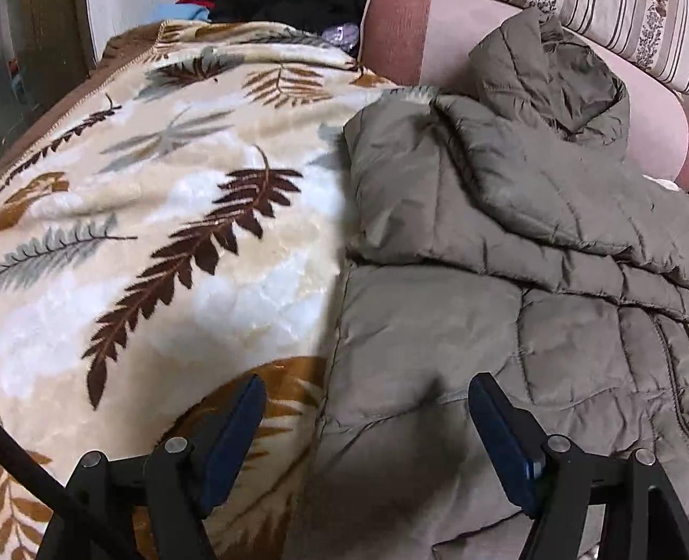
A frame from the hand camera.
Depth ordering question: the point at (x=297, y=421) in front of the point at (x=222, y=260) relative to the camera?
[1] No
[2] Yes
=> [2]
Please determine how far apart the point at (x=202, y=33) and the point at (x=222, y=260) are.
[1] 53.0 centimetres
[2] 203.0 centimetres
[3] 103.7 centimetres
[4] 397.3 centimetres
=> [1]
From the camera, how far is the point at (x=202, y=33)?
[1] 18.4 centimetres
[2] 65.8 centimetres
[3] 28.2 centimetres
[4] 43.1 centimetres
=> [4]
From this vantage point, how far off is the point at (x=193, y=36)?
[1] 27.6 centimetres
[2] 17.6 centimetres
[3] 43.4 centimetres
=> [3]
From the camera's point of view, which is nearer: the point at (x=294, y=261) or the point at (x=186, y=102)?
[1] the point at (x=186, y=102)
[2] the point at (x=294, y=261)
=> [2]
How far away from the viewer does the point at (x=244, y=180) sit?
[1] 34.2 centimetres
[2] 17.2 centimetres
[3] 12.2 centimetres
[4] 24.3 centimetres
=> [4]
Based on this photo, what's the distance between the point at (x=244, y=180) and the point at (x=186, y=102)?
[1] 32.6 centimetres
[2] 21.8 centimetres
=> [2]
